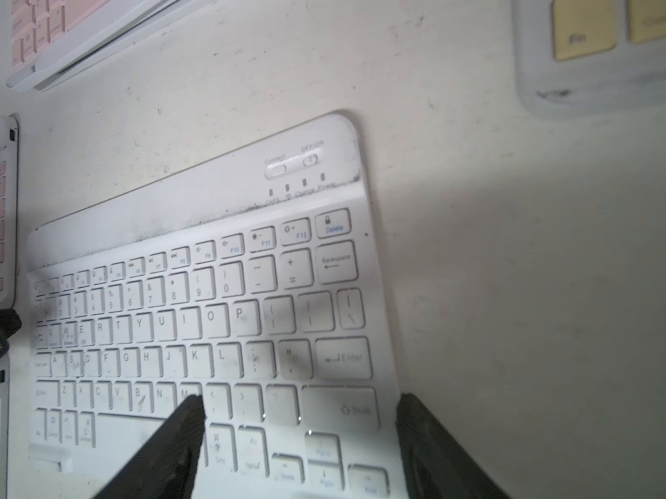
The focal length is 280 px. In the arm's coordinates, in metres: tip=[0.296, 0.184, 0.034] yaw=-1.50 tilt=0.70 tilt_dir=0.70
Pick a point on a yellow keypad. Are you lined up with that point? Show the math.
Yellow keypad: at (586, 23)
Going straight down, the gripper lands at: (327, 385)
Gap right in the picture ≈ 0.085 m
Gap up in the picture ≈ 0.112 m
Picture right, in the arm's axes = (cos(yaw), sin(yaw)) = (cos(-1.50), sin(-1.50)) = (0.071, -0.997)
Picture up, in the arm's axes = (-sin(yaw), cos(yaw)) = (0.997, 0.071)
Move = gap right × picture right + gap up × picture up = 0.085 × (0.071, -0.997) + 0.112 × (0.997, 0.071) = (0.118, -0.077) m
Goal = tip + move = (0.296, 0.184) + (0.118, -0.077) = (0.414, 0.107) m
Length of the move = √(0.118² + (-0.077)²) = 0.141 m
Lined up (within 0.02 m)? 0.141 ≥ 0.02, so no
